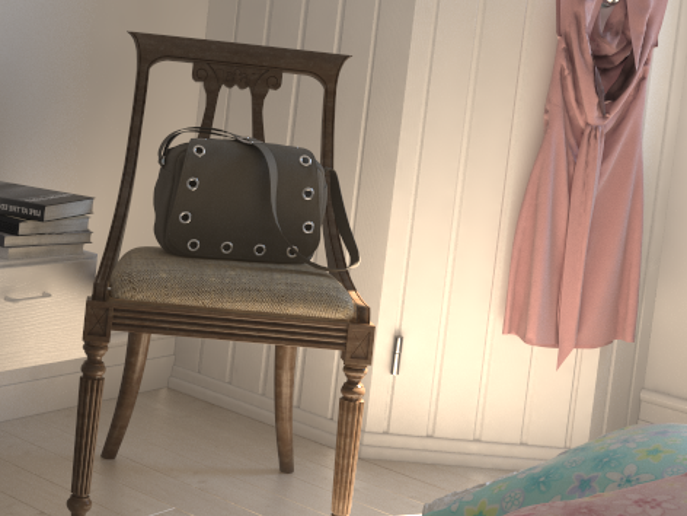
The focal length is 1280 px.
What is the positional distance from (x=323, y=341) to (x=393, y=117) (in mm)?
697

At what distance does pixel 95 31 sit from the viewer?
9.39ft

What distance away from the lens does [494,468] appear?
9.85ft

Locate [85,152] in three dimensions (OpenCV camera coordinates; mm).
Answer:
(-593, -240, 2912)

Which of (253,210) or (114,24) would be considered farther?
(114,24)

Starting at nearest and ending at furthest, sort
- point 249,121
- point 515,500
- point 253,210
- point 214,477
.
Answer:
point 515,500 < point 253,210 < point 214,477 < point 249,121

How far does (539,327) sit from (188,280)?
2.97ft

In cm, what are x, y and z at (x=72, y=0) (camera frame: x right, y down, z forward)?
(-60, -57, 279)

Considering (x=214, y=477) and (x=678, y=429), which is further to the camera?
(x=214, y=477)

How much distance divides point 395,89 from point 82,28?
0.72 m

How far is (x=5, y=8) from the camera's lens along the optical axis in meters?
2.64

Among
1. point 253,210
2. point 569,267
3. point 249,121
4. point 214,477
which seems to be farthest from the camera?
point 249,121

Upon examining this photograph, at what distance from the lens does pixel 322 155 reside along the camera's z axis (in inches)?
106

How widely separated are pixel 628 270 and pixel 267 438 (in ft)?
2.96

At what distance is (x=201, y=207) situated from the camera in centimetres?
239

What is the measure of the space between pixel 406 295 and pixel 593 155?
51 cm

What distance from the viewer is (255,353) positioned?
3.13 m

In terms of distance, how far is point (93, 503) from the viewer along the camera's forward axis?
2479 mm

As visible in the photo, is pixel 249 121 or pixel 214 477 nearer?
pixel 214 477

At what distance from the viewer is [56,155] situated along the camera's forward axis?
2843 mm

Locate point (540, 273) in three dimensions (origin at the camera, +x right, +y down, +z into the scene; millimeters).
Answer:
(426, 29, 2851)

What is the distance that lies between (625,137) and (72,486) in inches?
56.2

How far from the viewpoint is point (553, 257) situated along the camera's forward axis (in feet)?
9.51
